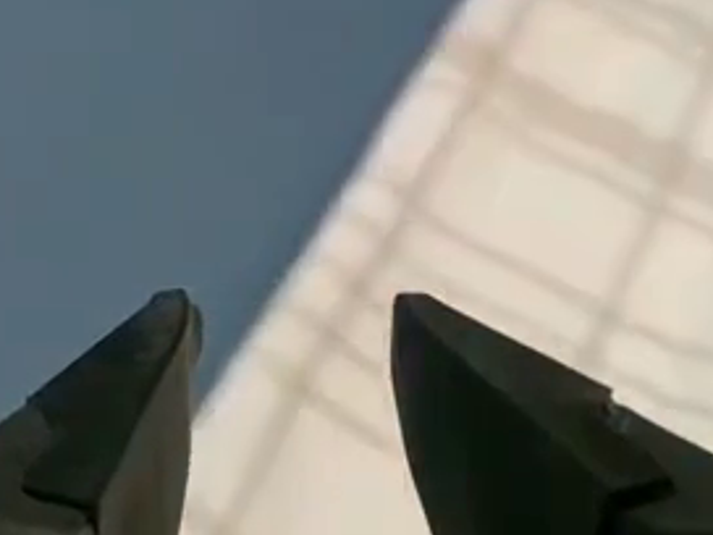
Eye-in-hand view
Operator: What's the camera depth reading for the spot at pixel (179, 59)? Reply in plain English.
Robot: 12.4 inches.
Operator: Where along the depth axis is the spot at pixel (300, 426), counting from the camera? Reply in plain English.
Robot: Roughly 10.6 inches.
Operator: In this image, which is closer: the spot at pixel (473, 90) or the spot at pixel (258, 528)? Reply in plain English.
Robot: The spot at pixel (258, 528), by the look of it.
